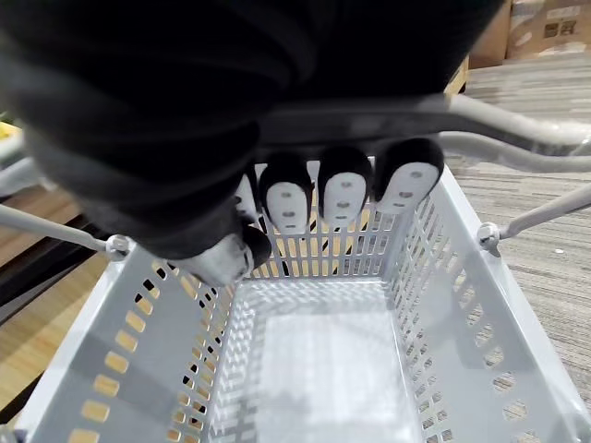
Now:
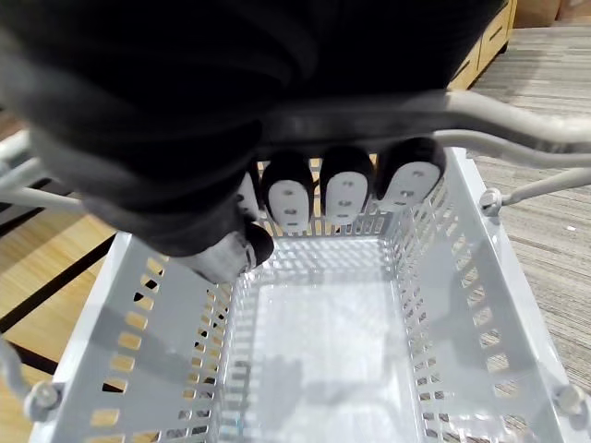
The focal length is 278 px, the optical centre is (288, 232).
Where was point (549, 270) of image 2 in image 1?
[548, 295]
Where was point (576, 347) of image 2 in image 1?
[589, 372]
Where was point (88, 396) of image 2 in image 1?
out of view
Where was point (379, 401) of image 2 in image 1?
out of view
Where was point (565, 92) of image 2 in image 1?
hidden
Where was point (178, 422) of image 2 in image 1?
out of view
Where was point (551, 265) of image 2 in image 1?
[548, 289]
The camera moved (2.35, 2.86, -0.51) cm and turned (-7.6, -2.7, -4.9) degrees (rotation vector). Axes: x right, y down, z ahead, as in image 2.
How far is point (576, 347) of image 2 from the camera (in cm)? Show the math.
Match in image 1: (589, 372)
Lens distortion: too large to triangulate
Estimated depth ≈ 56.4 cm
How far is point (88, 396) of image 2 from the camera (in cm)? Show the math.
Match in image 1: out of view, so can't triangulate
Estimated depth ≈ 14.2 cm
